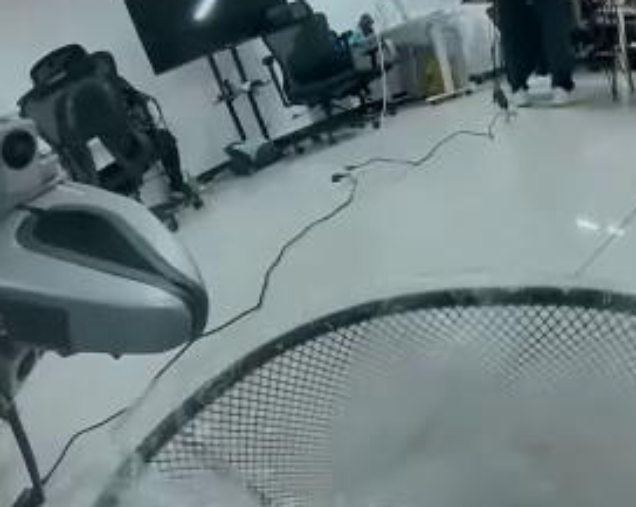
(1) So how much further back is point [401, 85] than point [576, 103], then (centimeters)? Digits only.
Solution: 226.9
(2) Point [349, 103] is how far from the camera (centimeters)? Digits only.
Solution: 359.7
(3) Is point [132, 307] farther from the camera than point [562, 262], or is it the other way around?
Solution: point [562, 262]
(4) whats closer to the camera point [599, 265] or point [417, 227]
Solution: point [599, 265]
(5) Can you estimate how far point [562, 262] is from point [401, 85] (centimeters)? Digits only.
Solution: 397.8
